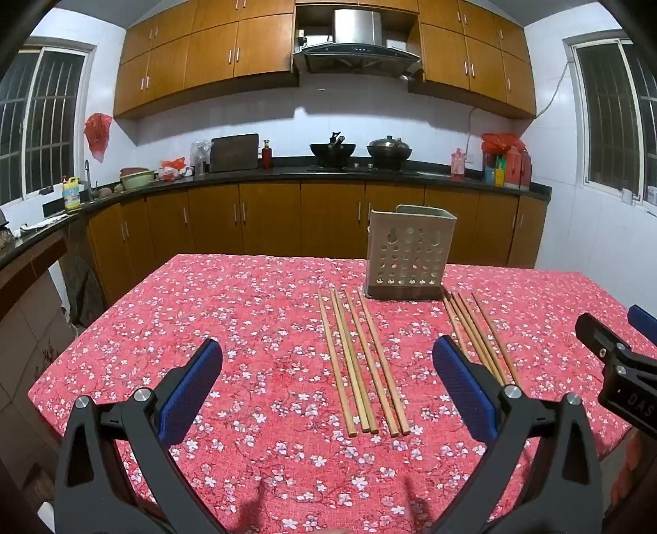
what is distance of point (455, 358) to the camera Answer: From where the picture was taken, point (455, 358) is about 3.5 inches away.
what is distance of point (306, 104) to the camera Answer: From where the picture was taken, point (306, 104) is about 67.2 inches away.
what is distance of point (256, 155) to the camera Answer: From where the picture was taken, point (256, 155) is about 71.8 inches away.
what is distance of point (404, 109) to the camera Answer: From where the picture was taken, point (404, 109) is about 67.3 inches away.
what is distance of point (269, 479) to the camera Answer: From where the picture was taken, point (269, 479) is about 5.6 inches away.
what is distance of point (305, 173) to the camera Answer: From where the picture was taken, point (305, 173) is about 55.2 inches away.
